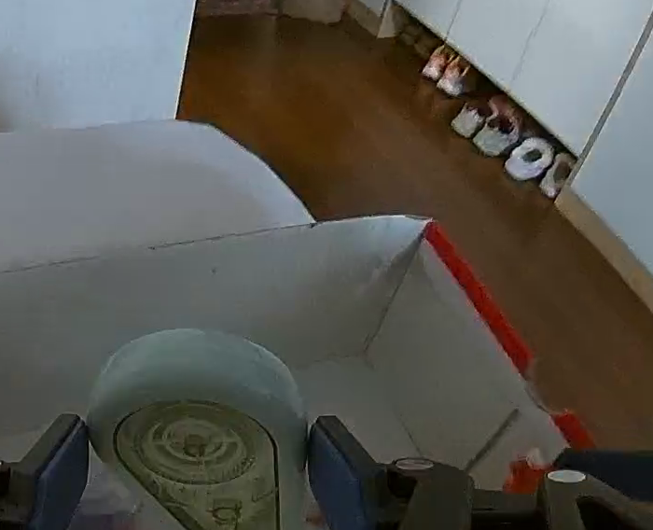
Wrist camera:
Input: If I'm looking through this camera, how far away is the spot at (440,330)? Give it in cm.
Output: I'd estimate 35 centimetres.
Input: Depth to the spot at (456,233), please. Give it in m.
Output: 1.88 metres from the camera.
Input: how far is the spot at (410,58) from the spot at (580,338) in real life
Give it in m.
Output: Looks like 1.35 metres.
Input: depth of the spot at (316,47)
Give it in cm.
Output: It's 247 centimetres away.
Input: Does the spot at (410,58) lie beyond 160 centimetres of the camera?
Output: Yes
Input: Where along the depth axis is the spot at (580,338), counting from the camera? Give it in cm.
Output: Close to 171 centimetres.
